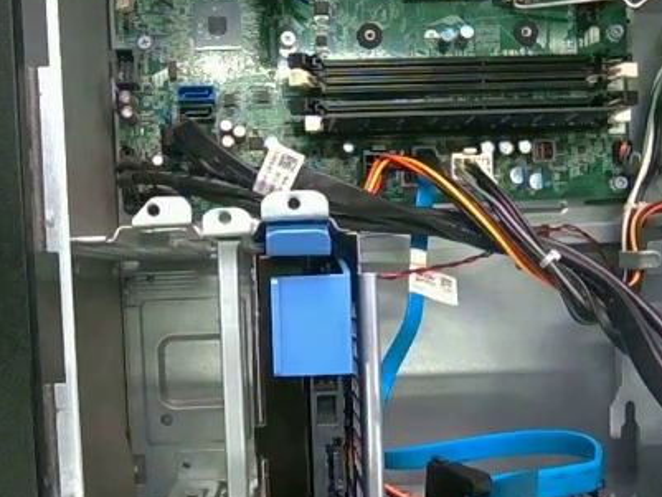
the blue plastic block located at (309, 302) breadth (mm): 21
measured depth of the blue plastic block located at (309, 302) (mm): 171
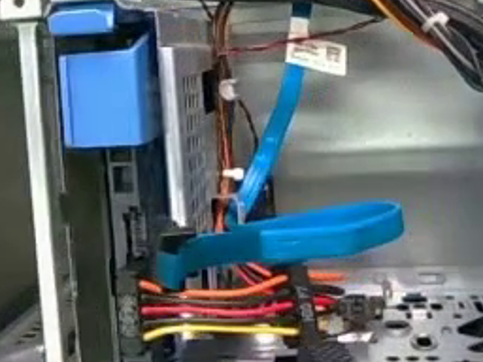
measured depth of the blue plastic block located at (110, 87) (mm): 206
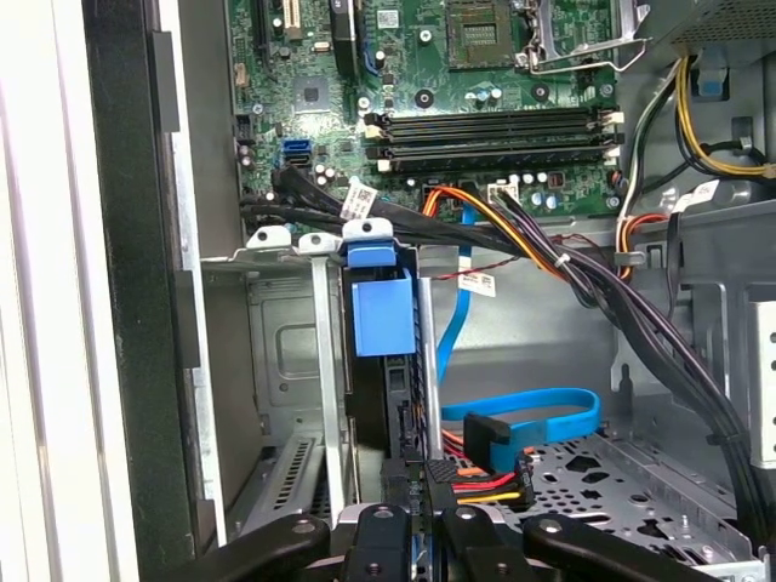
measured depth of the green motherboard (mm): 304
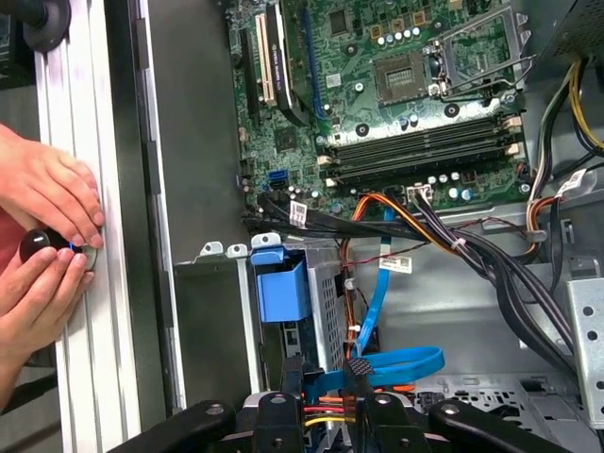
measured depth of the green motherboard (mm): 328
